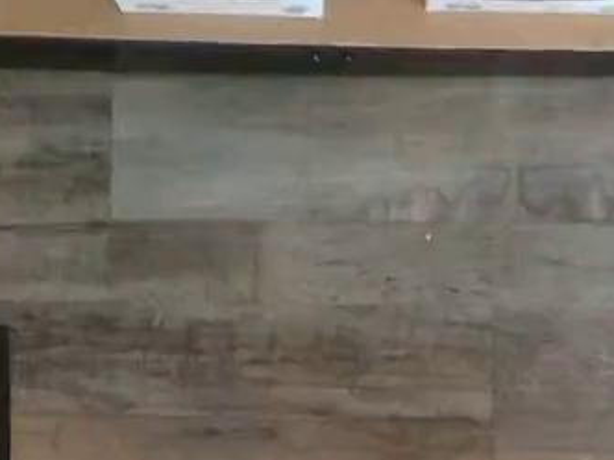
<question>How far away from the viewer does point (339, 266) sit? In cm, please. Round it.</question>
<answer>72 cm</answer>
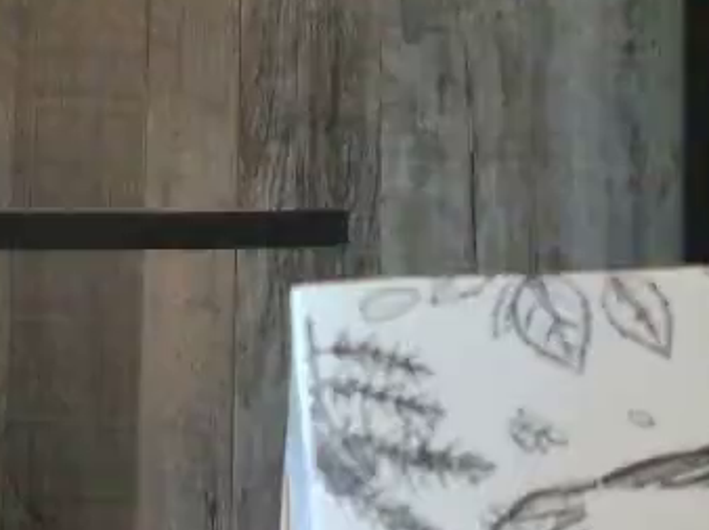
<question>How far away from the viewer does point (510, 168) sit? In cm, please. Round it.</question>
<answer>65 cm</answer>
